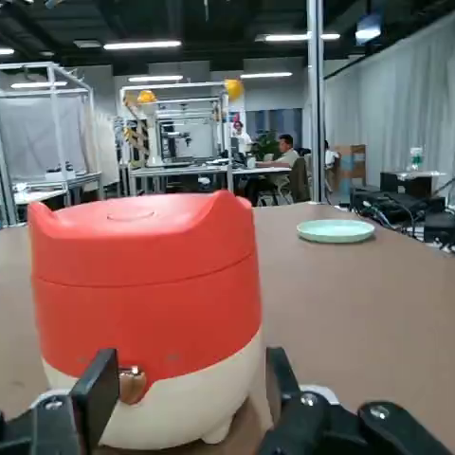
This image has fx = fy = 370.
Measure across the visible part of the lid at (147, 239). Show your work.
True span ≈ 14.7 cm
Edges: (32, 247), (254, 233)
Span in the image = sqrt((254 - 32)^2 + (247 - 233)^2) = 222 px
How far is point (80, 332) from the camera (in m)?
0.220
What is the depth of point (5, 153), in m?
1.309
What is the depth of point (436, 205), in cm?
103.0
